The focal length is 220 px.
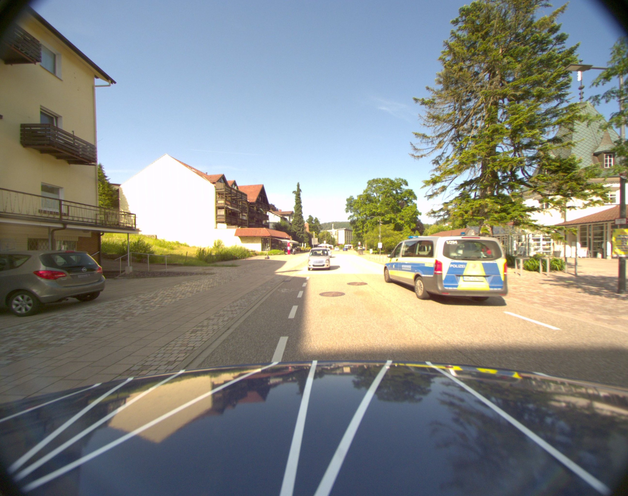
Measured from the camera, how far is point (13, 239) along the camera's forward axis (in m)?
9.56

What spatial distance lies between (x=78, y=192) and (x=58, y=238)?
9.58 feet

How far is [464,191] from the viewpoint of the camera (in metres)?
14.8

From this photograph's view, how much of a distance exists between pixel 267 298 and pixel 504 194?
14.9 m

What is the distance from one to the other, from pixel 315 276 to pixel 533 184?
44.6 feet

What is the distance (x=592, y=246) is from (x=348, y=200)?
5655cm

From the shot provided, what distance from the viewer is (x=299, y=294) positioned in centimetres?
817

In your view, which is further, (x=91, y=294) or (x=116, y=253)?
(x=116, y=253)

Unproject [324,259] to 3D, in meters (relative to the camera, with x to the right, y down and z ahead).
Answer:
(0.67, 0.66, 16.03)

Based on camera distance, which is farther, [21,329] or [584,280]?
[584,280]

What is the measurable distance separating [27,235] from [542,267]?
83.2 feet

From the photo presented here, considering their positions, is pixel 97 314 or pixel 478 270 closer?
pixel 478 270

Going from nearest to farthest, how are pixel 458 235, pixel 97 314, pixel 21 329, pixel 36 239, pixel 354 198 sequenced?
1. pixel 21 329
2. pixel 97 314
3. pixel 36 239
4. pixel 458 235
5. pixel 354 198

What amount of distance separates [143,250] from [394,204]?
2070 inches

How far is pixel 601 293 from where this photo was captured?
7508 millimetres

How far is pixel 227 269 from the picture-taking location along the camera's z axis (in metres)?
17.0

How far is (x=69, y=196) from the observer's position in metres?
11.9

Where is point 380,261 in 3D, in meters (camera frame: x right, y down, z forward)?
(7.54, 1.30, 25.58)

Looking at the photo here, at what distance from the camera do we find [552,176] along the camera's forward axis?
13.1 m

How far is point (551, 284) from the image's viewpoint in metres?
9.37

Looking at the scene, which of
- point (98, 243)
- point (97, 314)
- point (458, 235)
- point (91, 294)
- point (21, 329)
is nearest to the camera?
point (21, 329)

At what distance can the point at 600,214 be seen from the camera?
68.8ft

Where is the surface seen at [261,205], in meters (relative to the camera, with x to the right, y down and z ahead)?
(-13.59, -11.50, 55.87)
